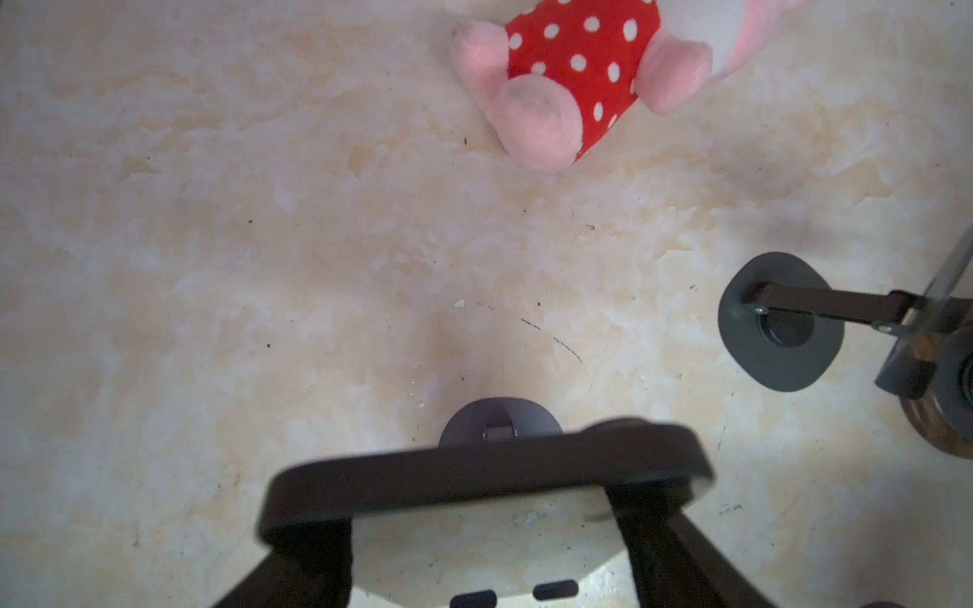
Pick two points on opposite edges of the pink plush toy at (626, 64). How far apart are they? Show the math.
Physical span ~ 16.2 cm
Edges: (478, 105), (777, 23)
Span in pixels = sqrt((777 - 478)**2 + (105 - 23)**2) = 310 px
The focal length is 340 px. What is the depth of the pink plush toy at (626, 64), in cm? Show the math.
Depth = focal length * physical span / span in pixels = 340 * 16.2 / 310 = 17.8 cm
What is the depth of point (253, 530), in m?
0.20
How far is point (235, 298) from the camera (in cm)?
21.5
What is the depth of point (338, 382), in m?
0.21
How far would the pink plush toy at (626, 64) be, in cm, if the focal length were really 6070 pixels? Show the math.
Depth = focal length * physical span / span in pixels = 6070 * 16.2 / 310 = 317.2 cm
